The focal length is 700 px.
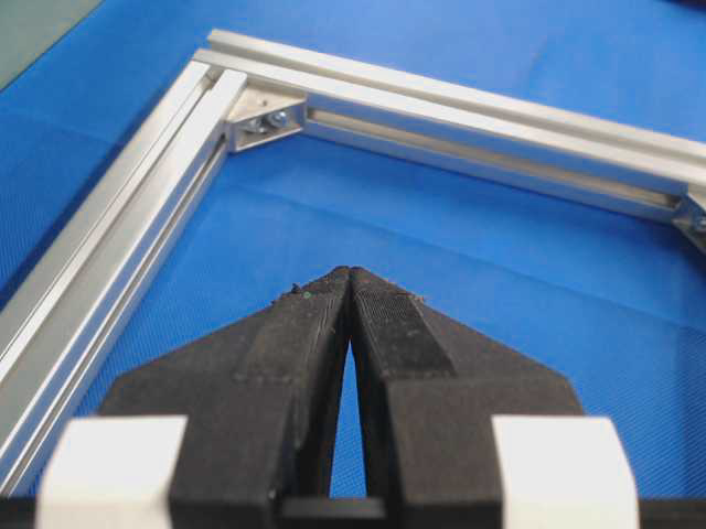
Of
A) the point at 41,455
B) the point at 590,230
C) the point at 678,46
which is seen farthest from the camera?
the point at 678,46

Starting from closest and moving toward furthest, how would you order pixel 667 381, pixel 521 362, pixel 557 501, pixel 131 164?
pixel 557 501 < pixel 521 362 < pixel 667 381 < pixel 131 164

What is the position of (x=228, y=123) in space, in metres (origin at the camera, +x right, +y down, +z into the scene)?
(-0.051, -0.063, 0.324)

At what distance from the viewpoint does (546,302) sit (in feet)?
0.974

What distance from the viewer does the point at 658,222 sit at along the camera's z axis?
1.091ft

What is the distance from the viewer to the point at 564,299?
0.299 metres

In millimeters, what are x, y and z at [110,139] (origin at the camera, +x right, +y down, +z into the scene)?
(-112, -59, 341)

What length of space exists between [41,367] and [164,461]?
193 mm

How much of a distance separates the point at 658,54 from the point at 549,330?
9.27 inches

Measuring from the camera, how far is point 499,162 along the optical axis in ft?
1.100

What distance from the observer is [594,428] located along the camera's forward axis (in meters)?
0.067

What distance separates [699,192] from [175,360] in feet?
0.968

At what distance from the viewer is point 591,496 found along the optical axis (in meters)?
0.061

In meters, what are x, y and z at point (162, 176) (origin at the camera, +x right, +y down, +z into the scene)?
(-0.075, -0.035, 0.297)

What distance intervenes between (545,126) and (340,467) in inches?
7.51

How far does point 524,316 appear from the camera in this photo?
29.1 cm

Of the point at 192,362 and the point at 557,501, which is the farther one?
the point at 192,362

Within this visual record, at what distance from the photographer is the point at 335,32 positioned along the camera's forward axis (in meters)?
0.415

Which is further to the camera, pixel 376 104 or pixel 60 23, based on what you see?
pixel 60 23

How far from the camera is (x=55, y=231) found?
11.85 inches

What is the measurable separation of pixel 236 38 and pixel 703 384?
26.9 cm

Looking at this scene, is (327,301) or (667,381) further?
(667,381)

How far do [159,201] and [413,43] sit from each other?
0.202m
